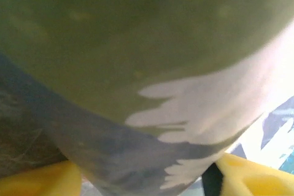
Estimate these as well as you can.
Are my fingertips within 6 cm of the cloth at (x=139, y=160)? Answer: yep
